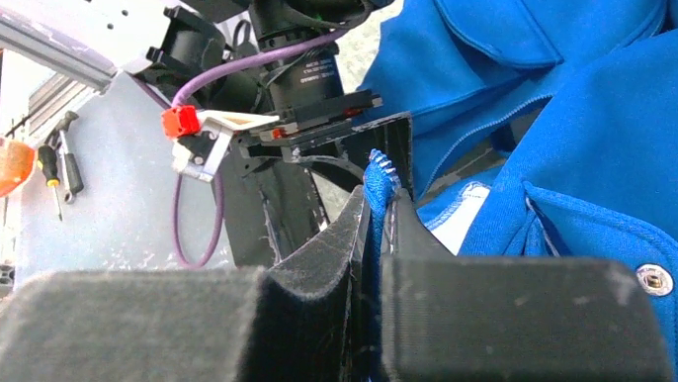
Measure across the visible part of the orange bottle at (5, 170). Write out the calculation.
True size ≈ 9.5 cm
Edges: (5, 138), (5, 195)
Size in the image = 195 - 138 = 57 px
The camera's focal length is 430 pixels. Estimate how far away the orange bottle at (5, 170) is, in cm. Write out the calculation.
Depth = focal length * true size / size in the image = 430 * 9.5 / 57 = 71.7 cm
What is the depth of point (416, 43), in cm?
38.5
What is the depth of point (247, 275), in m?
0.033
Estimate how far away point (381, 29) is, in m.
0.463
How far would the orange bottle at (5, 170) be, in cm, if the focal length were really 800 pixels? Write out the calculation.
Depth = focal length * true size / size in the image = 800 * 9.5 / 57 = 133.3 cm
